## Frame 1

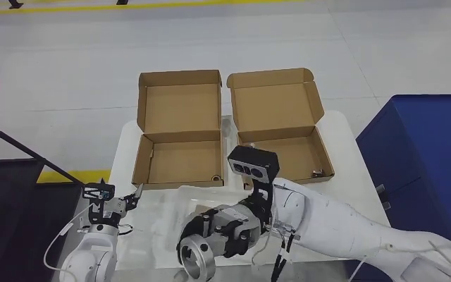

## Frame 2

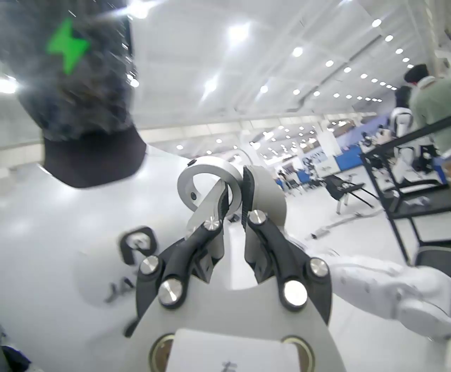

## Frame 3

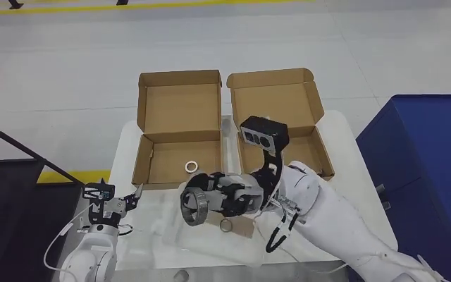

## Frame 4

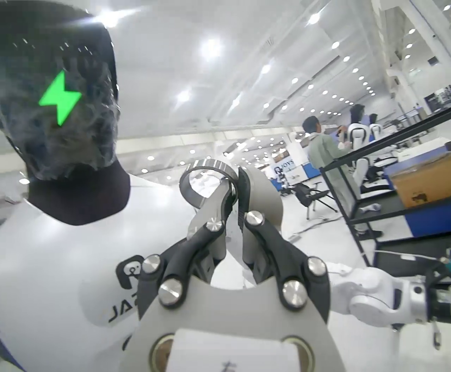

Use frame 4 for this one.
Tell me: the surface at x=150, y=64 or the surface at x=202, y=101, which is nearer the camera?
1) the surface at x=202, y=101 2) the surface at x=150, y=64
2

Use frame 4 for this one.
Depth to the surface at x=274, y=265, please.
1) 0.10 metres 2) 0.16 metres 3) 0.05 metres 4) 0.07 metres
4

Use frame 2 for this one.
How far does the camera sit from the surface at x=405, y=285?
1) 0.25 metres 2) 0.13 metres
1

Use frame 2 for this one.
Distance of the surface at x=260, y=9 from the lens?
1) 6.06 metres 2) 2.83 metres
2

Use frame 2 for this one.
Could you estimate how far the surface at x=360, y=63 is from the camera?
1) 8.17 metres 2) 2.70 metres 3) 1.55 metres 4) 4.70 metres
4

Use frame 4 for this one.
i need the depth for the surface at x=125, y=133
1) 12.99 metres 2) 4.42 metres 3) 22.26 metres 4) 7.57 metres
2

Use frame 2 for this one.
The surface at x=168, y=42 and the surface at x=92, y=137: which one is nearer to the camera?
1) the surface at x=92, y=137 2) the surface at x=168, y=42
1

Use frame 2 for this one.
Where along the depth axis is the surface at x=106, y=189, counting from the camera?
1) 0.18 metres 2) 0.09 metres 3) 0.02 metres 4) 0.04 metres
1

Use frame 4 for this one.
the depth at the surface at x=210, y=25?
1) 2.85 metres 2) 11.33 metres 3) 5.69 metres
1

